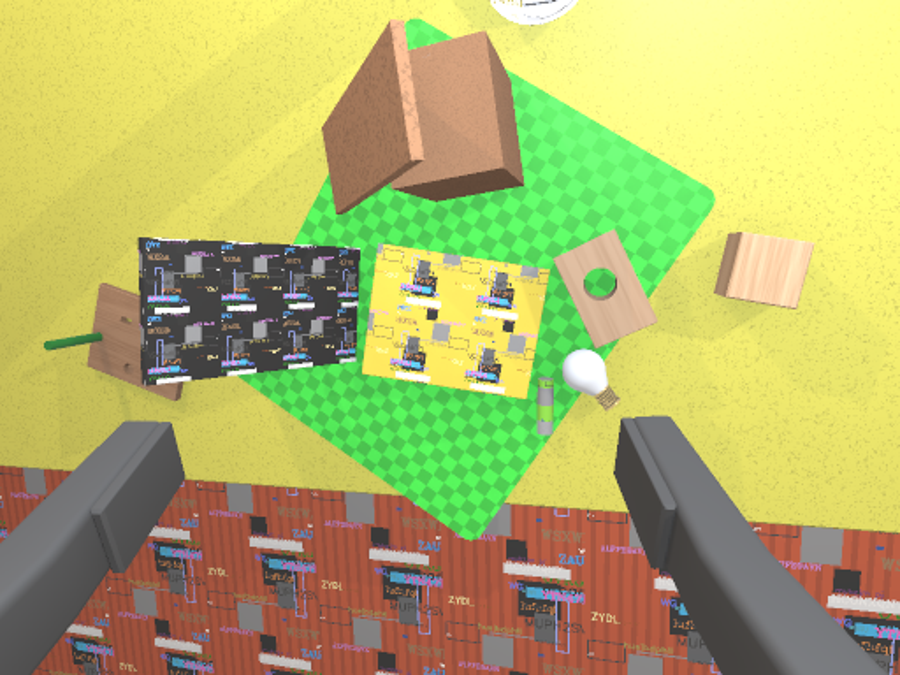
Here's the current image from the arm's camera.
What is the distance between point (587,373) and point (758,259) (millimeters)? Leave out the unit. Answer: 151
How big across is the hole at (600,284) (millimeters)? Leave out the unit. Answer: 26
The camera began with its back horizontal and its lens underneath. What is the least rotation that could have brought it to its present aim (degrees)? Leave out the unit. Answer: 17
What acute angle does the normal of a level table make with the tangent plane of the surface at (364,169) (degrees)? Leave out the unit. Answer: 37
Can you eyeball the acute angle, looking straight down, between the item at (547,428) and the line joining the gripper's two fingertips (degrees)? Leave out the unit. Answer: 90
